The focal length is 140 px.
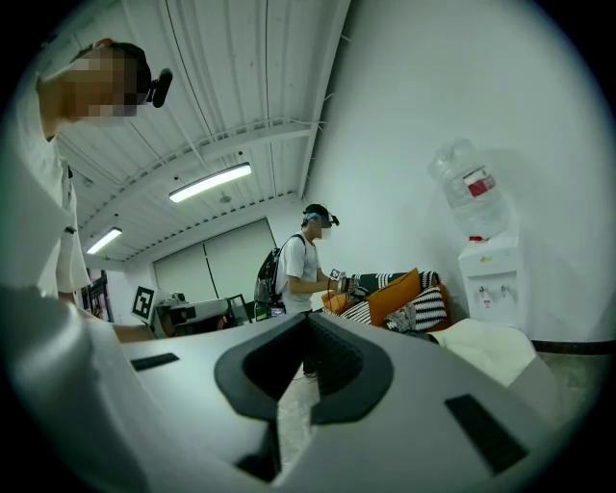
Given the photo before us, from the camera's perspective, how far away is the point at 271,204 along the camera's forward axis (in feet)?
11.967

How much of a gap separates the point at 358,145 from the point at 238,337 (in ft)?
5.859

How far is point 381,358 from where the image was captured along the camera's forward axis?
0.051m

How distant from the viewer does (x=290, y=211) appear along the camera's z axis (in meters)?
3.685

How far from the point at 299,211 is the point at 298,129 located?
2.138 meters

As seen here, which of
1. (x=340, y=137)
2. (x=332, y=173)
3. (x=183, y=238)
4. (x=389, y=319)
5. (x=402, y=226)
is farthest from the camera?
(x=183, y=238)

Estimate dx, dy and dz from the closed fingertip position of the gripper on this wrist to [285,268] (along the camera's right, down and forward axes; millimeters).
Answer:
(-147, 140, 903)

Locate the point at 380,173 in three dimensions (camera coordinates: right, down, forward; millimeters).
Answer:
(714, -653, 1237)

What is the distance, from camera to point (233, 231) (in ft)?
11.646

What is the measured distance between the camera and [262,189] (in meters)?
3.086

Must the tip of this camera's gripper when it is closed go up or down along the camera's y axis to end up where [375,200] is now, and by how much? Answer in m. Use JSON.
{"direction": "up", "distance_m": 0.489}

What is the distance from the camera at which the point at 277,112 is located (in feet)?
4.895

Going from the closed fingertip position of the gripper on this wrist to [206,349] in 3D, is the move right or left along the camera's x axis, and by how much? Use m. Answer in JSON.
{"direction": "left", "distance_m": 0.041}

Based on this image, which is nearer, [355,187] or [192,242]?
[355,187]

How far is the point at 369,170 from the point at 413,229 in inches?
29.58

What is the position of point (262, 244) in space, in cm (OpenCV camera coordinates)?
(-113.2, 7.5, 355.6)

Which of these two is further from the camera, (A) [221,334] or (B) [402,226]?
(B) [402,226]

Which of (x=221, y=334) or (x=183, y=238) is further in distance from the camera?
(x=183, y=238)

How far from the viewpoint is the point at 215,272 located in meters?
3.227

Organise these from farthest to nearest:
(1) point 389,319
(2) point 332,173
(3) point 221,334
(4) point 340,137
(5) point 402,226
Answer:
(2) point 332,173
(4) point 340,137
(5) point 402,226
(1) point 389,319
(3) point 221,334

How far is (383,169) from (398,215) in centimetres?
45.0

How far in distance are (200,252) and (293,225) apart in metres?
2.560

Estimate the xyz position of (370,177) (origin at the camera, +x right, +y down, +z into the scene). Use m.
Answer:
(0.672, -0.677, 1.394)

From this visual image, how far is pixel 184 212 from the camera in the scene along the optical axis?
2521 millimetres

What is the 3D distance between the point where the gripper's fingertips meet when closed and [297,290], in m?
0.847

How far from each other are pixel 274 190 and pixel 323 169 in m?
1.497

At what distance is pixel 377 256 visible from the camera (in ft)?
5.657
